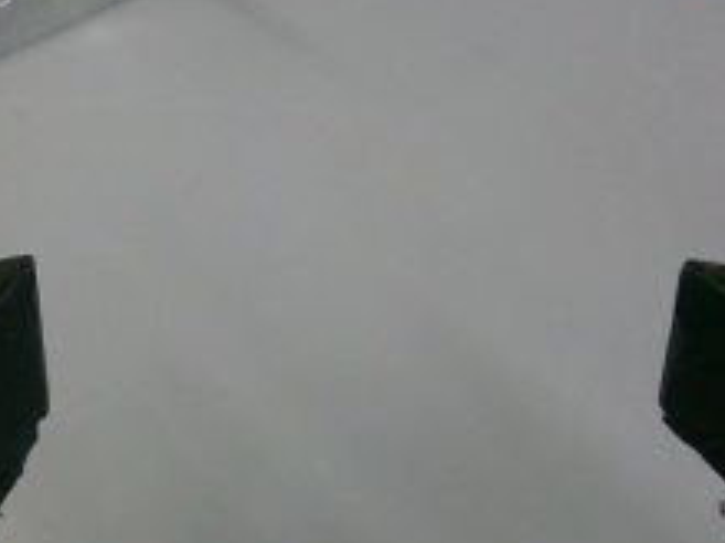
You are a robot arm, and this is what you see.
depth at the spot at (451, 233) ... 24.8 centimetres.
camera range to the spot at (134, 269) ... 22.6 centimetres.
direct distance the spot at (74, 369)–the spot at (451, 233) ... 12.9 centimetres.
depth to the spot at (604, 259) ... 24.6 centimetres.
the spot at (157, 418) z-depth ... 19.7 centimetres.
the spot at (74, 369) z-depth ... 20.4 centimetres.
